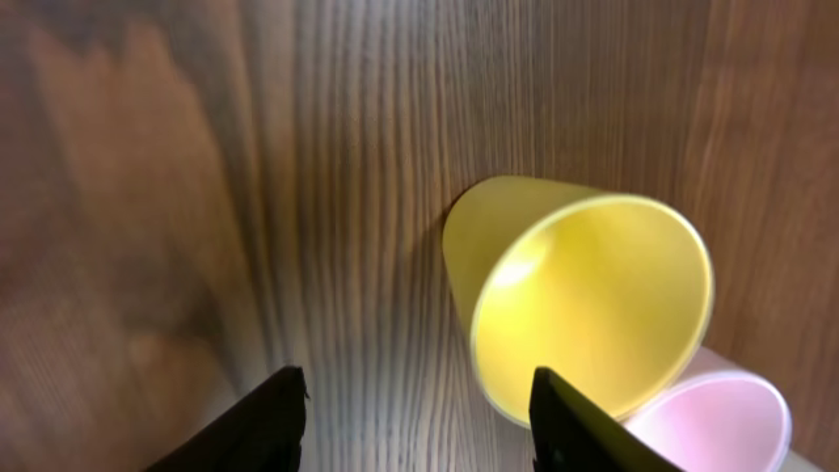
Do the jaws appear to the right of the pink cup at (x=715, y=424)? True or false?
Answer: false
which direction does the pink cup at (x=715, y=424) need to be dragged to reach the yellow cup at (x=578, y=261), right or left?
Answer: left
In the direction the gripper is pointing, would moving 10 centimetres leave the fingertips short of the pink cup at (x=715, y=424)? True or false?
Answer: false
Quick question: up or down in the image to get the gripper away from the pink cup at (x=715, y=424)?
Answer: up
